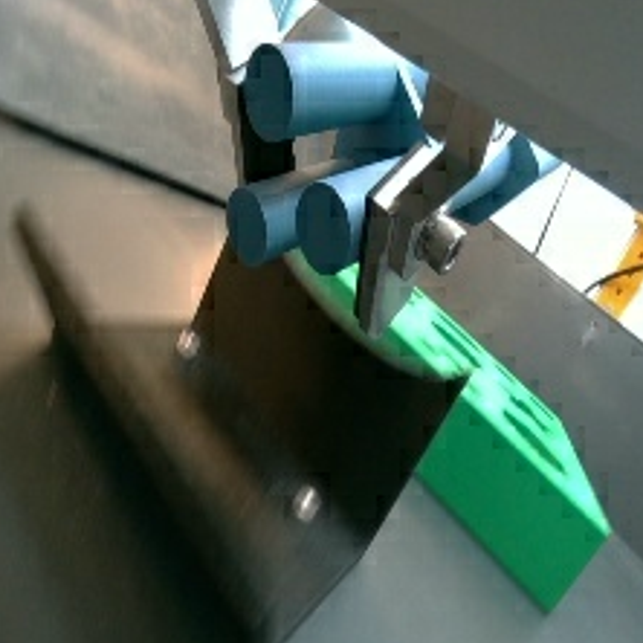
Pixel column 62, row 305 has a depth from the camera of 0.128 m.
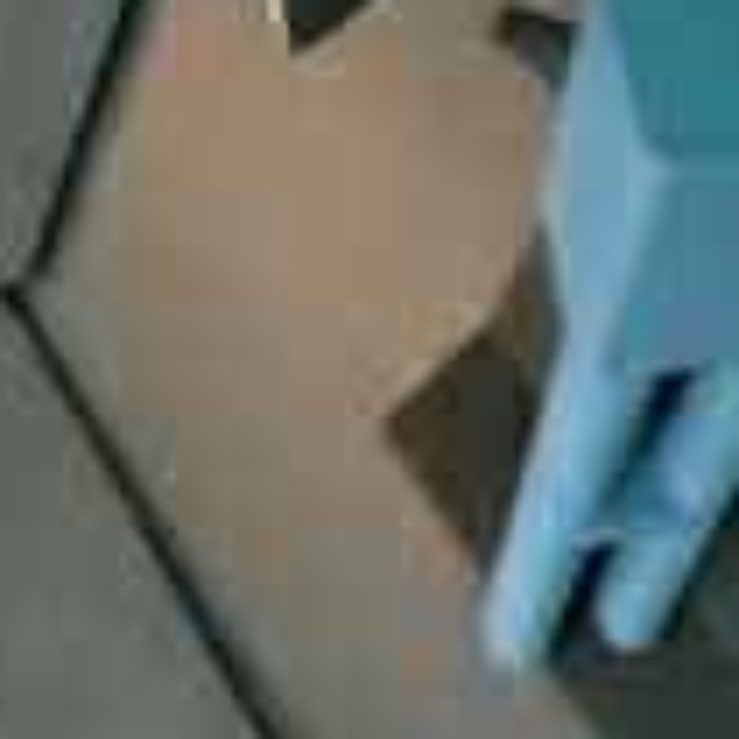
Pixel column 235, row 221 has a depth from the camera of 0.396 m.
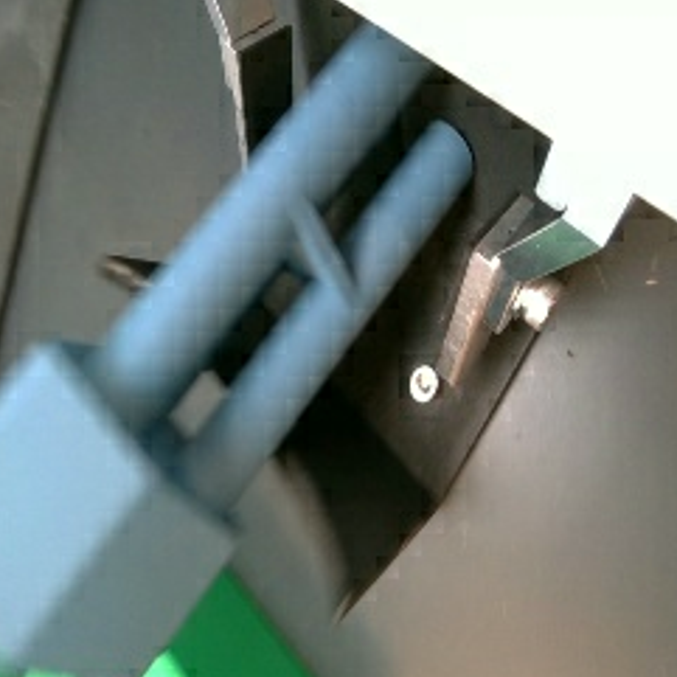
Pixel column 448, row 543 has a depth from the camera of 0.168 m.
